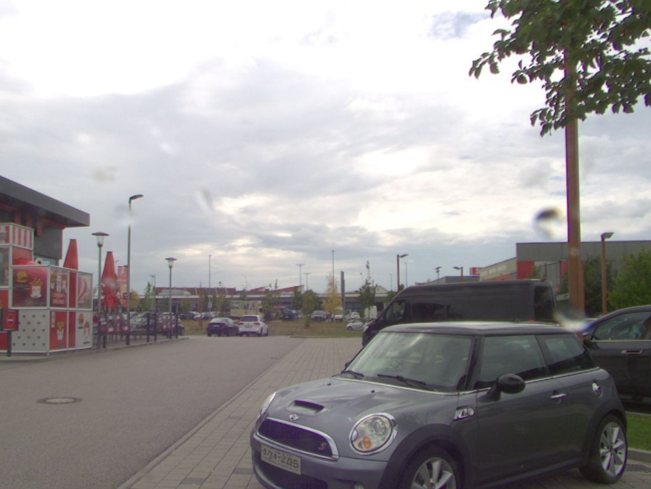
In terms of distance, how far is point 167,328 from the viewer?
26.7 metres

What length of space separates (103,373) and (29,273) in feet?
16.7

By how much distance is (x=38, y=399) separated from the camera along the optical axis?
864cm

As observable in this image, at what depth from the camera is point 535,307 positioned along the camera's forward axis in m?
18.1

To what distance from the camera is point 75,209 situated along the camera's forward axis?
28340 mm

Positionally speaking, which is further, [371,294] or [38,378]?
[371,294]

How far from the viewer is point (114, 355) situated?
17.4 meters

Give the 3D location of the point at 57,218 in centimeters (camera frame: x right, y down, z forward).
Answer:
(-1379, -133, 2761)

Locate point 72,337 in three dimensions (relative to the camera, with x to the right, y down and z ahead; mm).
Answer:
(-7901, 2779, 16648)

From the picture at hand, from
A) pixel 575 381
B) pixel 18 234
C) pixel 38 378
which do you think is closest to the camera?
pixel 575 381

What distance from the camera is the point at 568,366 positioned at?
18.7 feet

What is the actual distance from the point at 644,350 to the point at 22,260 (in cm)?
1540

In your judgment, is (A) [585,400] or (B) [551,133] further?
(A) [585,400]

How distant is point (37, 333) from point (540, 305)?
15.1 metres

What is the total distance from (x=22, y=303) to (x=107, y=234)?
4600mm

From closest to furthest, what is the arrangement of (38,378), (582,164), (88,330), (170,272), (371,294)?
(582,164)
(38,378)
(88,330)
(170,272)
(371,294)

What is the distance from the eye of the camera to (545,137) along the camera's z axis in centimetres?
406

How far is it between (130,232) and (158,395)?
13.9 m

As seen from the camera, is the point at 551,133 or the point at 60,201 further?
the point at 60,201

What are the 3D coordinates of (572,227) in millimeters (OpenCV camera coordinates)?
(3546, -211, 8979)

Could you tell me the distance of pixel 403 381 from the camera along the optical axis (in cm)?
456

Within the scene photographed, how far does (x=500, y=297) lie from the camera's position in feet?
62.0

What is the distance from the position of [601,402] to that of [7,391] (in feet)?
29.6
